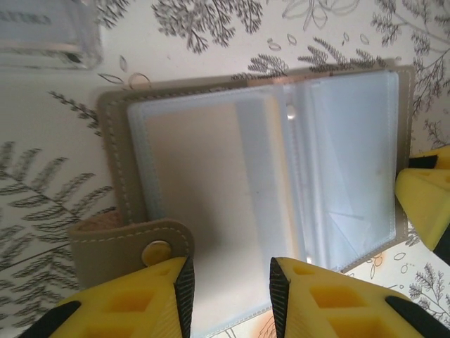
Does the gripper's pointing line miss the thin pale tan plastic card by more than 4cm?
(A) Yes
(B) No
(B)
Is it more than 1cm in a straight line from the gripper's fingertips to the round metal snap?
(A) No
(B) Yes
(B)
